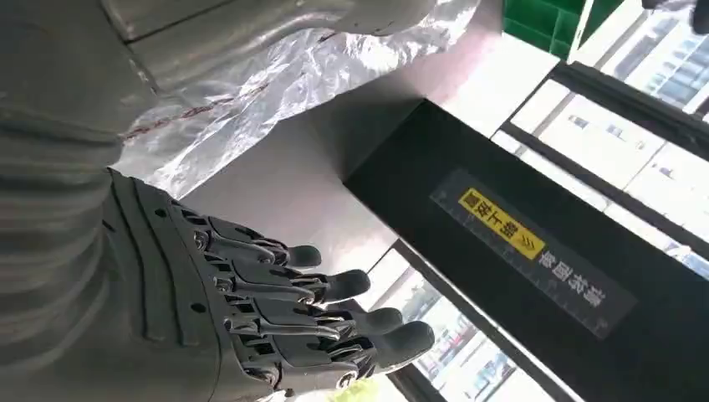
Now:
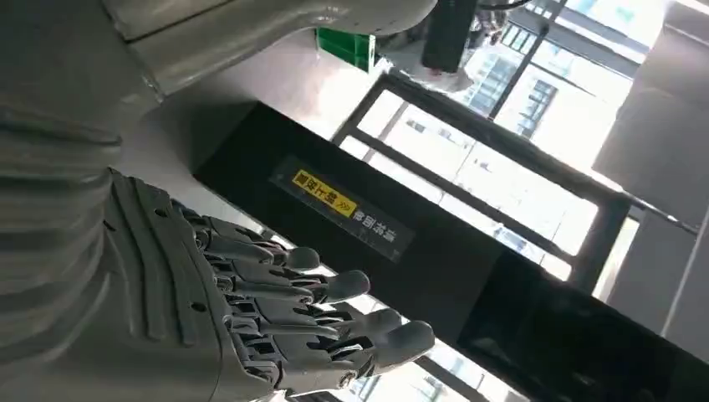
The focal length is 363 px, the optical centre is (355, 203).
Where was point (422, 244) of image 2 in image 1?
[649, 318]
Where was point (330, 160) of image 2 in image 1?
[512, 179]
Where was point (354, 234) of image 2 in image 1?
[538, 285]
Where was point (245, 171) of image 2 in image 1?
[401, 184]
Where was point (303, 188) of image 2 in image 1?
[472, 212]
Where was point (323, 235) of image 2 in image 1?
[495, 279]
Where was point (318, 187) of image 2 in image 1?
[493, 213]
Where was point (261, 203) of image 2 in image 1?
[417, 226]
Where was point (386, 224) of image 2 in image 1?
[589, 278]
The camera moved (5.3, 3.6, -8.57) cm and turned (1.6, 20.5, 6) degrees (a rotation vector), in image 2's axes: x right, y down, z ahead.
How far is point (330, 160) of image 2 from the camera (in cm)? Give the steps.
Match in image 1: (512, 179)
Lens distortion: small
Corrected for the turn = (512, 179) rotated by (-1.6, -20.5, -6) degrees = (371, 182)
Shift in x = 371 - 330 = 41 px
Pixels from centre = 371 - 355 = 16 px
Depth = (focal length * move right - pixels from centre * move ahead) / shift = (363 * 5.3 - 16 * (-8.57)) / 41 = (1923.9 - (-137.12)) / 41 = 2061.02 / 41 = 50.3 cm
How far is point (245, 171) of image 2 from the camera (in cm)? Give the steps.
Match in image 1: (401, 184)
Lens distortion: small
Corrected for the turn = (401, 184) rotated by (-1.6, -20.5, -6) degrees = (268, 196)
Shift in y = 196 - 171 = 25 px
Pixels from centre = 196 - 203 = -7 px
Depth = (focal length * move down - pixels from centre * move ahead) / shift = (363 * 3.6 - (-7) * (-8.57)) / 25 = (1306.8 - 59.99) / 25 = 1246.81 / 25 = 49.9 cm
